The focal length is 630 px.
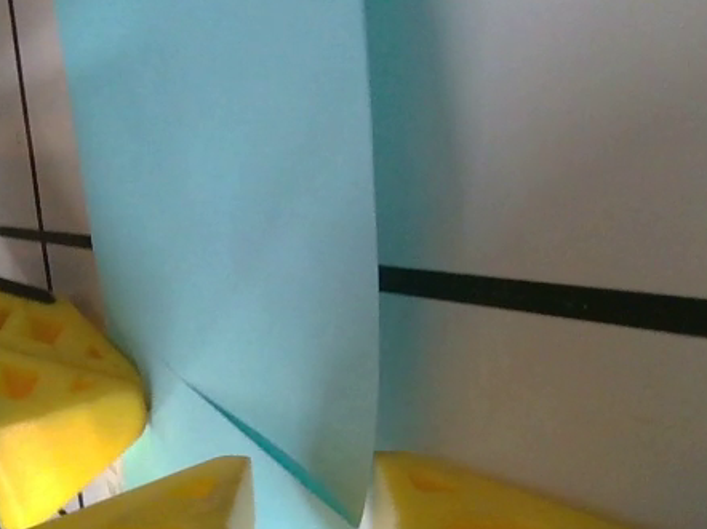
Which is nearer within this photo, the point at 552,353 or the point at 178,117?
the point at 552,353

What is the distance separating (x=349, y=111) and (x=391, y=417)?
0.151 ft

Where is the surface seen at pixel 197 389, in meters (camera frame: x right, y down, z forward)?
(-0.034, 0.027, 0.134)

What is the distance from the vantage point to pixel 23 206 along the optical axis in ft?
0.627

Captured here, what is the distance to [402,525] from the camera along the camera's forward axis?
7.0 cm

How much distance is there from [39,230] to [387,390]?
0.456 feet

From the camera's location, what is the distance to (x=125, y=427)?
0.145 m

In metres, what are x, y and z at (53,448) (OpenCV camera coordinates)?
(-0.065, 0.040, 0.132)

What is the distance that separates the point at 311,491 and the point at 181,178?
0.210ft

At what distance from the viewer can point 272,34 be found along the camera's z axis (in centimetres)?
9.7

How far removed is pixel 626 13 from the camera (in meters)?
0.065

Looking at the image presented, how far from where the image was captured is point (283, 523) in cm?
11.8

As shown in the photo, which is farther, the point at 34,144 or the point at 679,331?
the point at 34,144

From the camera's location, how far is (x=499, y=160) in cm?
7.7

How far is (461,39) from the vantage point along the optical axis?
0.254 feet

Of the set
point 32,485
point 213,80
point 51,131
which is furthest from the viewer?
point 51,131

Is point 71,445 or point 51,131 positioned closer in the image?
point 71,445

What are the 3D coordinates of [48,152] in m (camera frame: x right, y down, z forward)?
(-0.086, -0.032, 0.170)

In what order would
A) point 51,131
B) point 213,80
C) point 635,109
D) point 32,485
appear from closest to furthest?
point 635,109, point 213,80, point 32,485, point 51,131

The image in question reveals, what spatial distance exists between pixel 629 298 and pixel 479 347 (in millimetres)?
21

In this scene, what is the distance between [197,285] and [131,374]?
0.039 m

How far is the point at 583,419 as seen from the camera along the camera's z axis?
76 mm

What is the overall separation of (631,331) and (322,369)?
1.95 inches
